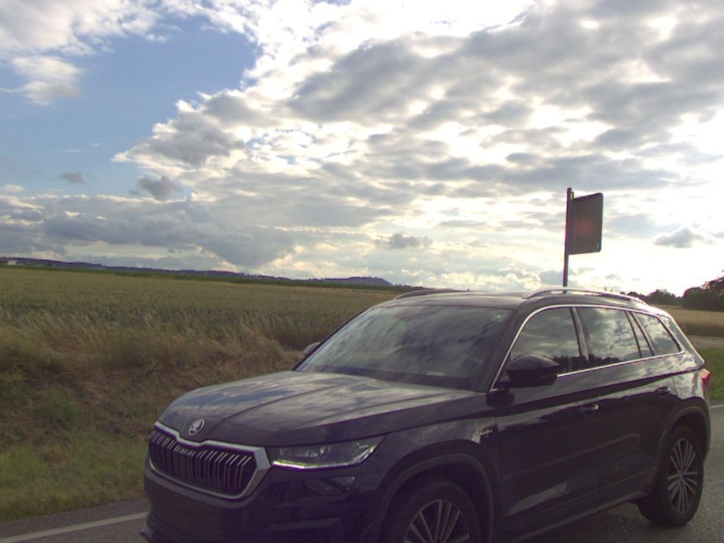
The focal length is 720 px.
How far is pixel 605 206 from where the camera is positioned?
12949mm

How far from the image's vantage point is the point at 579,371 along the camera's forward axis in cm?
446

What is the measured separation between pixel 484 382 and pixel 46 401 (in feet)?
23.2

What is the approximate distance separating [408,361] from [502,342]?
1567 mm

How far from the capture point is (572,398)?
4.24 m

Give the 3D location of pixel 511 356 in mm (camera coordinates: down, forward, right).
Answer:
(469, 4185, 848)

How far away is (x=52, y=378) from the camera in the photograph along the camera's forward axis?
31.7 feet

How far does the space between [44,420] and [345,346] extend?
5490mm

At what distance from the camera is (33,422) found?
8656 millimetres

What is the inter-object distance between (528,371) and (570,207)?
10.2 meters

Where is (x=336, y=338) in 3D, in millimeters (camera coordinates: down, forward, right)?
(462, 5128, -189)

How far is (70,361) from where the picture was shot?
1007 cm

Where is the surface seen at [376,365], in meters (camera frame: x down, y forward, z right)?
(0.57, 4.51, 0.09)

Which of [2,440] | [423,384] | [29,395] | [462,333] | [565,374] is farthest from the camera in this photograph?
[29,395]

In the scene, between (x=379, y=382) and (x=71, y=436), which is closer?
(x=379, y=382)

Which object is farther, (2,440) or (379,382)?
(2,440)

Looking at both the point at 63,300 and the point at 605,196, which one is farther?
the point at 63,300

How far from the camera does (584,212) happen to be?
44.3 ft

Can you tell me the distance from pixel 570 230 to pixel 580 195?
64cm

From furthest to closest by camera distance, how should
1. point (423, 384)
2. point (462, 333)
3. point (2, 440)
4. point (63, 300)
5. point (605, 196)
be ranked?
point (63, 300)
point (605, 196)
point (2, 440)
point (462, 333)
point (423, 384)

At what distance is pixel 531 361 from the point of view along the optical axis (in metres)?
4.89

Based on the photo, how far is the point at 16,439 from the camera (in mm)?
8269

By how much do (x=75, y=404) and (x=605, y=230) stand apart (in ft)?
29.9
